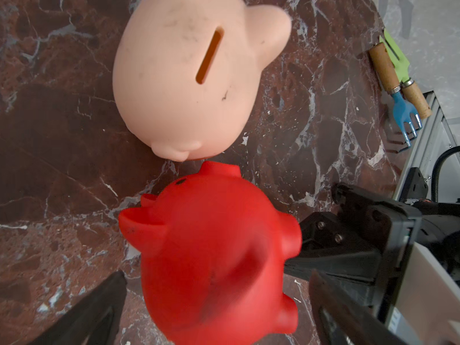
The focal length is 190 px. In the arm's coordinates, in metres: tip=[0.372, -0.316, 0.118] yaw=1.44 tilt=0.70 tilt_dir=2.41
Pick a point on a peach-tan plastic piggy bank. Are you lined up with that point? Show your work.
Peach-tan plastic piggy bank: at (197, 49)
Spot straight below the gripper: (216, 281)
Offset right in the picture ≈ -0.011 m
Offset up in the picture ≈ 0.108 m
Picture right, in the arm's axes = (cos(yaw), sin(yaw)) = (cos(1.44), sin(1.44)) = (0.130, 0.991)
Picture up, in the arm's axes = (-sin(yaw), cos(yaw)) = (-0.991, 0.130)
Move = offset right · picture right + offset up · picture up = -0.011 · (0.130, 0.991) + 0.108 · (-0.991, 0.130) = (-0.108, 0.003) m
Target = tip + move = (0.372, -0.316) + (-0.108, 0.003) = (0.264, -0.313) m
Length of the move = √((-0.108)² + 0.003²) = 0.108 m
Lined up (within 0.02 m)? 0.108 ≥ 0.02, so no
